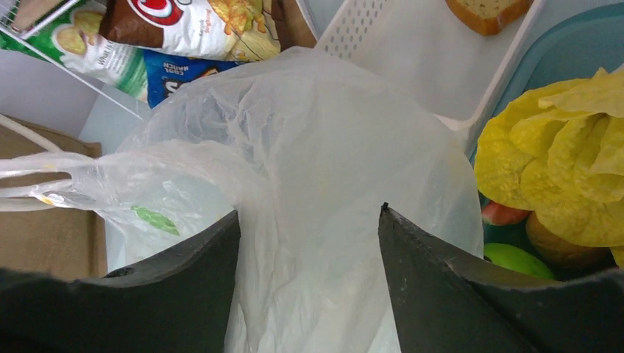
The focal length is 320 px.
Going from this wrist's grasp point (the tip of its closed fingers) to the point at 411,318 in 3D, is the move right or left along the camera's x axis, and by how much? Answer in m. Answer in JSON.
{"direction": "right", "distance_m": 0.031}

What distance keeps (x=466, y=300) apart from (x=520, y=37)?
1.047 ft

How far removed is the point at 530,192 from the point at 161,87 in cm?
44.1

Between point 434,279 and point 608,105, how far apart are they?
179 mm

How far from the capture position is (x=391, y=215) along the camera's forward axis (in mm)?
131

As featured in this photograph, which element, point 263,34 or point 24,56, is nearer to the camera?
point 263,34

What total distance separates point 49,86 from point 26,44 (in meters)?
0.42

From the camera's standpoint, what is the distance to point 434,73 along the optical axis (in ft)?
1.32

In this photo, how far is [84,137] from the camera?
2.208 feet

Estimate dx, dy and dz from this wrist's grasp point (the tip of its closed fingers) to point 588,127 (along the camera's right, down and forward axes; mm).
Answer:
(174, -49, 49)

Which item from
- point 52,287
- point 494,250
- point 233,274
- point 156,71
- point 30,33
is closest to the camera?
point 52,287

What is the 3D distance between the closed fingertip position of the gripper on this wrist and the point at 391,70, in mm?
342

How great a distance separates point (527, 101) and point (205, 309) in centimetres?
24.8

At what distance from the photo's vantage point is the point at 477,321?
2.39 inches

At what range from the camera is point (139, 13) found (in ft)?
1.22

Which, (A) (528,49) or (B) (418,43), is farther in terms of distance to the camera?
(B) (418,43)

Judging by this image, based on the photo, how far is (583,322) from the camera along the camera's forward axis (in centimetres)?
4.1

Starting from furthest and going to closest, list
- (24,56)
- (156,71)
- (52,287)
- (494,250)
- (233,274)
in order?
(24,56) → (156,71) → (494,250) → (233,274) → (52,287)

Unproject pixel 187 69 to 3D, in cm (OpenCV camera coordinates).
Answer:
(-18.7, -15.9, 46.2)

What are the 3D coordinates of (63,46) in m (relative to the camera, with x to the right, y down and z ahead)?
(-0.323, -0.169, 0.402)

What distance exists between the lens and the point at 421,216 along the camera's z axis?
0.16 m

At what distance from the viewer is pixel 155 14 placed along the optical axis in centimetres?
37.9

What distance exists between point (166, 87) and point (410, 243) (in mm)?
431

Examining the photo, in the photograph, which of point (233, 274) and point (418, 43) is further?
point (418, 43)

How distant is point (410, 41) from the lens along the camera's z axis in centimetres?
43.5

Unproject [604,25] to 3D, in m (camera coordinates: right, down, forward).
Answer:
(0.253, -0.133, 0.274)

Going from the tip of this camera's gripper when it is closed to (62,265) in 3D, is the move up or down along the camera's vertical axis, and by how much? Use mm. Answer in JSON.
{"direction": "down", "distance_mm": 119}
